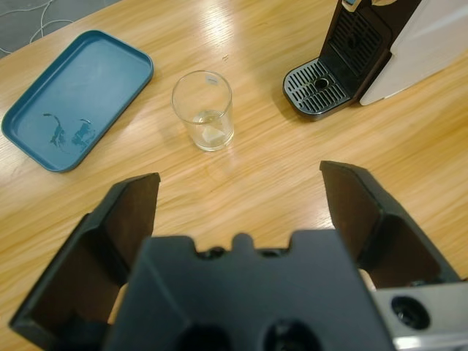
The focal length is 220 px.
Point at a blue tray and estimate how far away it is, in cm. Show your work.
Location: (69, 107)
Edges: (28, 154), (123, 43)
Apparent span = sqrt((123 - 28)**2 + (154 - 43)**2) = 146 px
Actual span ~ 24.2 cm
Depth = focal length * actual span / apparent span = 220 * 24.2 / 146 = 36.5 cm
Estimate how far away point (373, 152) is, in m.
0.314
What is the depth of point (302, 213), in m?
0.298
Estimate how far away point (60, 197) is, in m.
0.320
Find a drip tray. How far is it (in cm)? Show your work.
Location: (314, 91)
Edges: (298, 67), (327, 111)
Apparent span = sqrt((327 - 298)**2 + (111 - 67)**2) = 53 px
Actual span ~ 8.1 cm
Depth = focal length * actual span / apparent span = 220 * 8.1 / 53 = 33.6 cm
